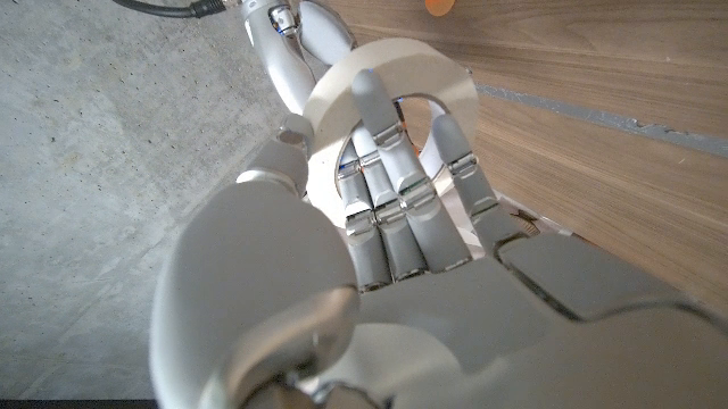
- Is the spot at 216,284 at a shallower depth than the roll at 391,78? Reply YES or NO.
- YES
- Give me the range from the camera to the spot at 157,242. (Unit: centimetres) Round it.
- 89 cm
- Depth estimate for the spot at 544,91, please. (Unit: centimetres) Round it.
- 35 cm
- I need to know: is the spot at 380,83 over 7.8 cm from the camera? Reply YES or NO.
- YES
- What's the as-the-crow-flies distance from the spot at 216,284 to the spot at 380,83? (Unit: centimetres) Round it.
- 10 cm
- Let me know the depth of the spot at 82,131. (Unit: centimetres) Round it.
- 66 cm
